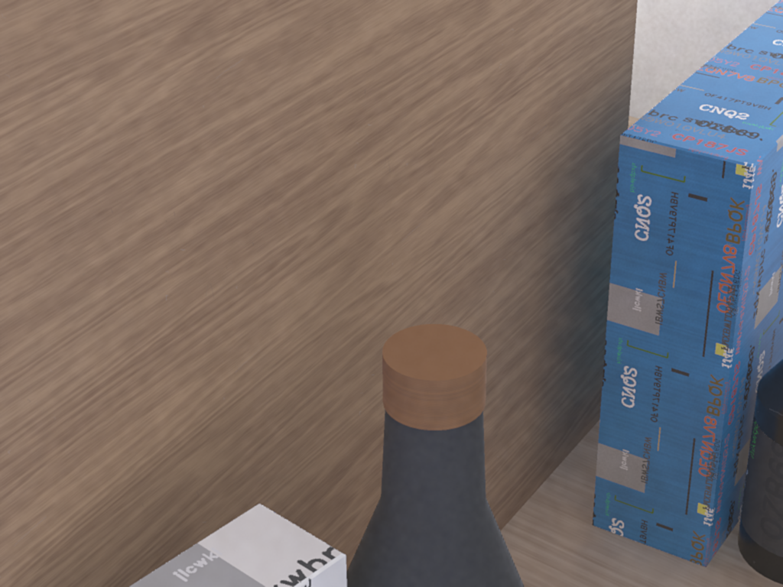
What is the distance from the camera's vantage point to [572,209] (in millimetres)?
732

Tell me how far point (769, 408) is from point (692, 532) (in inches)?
2.86

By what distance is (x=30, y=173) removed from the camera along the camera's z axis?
41.7 cm

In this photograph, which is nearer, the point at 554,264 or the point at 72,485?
the point at 72,485

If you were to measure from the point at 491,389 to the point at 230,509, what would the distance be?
191 mm

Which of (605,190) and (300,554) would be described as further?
(605,190)

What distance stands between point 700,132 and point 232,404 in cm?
24.2

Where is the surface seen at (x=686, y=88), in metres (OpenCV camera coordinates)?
(0.126, -0.088, 0.700)

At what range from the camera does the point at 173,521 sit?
51.9 cm

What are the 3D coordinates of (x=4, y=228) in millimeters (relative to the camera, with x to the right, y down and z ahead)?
(-98, -17, 415)

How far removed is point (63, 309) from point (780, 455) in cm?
36.7

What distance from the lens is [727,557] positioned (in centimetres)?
74.6

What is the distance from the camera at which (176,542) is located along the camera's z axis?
524 mm

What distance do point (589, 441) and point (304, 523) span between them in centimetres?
26.3

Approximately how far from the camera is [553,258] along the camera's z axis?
729 millimetres

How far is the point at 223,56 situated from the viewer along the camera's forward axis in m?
0.475

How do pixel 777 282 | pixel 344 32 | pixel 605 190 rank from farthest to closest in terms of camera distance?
pixel 605 190, pixel 777 282, pixel 344 32

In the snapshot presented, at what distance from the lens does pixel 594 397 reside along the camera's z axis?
32.42 inches

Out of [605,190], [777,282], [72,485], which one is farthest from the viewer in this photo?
[605,190]

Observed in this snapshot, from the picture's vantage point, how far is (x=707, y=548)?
733mm

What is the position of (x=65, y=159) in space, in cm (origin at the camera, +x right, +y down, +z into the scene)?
(-8.5, -3.5, 42.7)

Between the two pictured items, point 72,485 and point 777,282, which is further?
point 777,282

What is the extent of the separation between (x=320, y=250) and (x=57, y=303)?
0.131 m
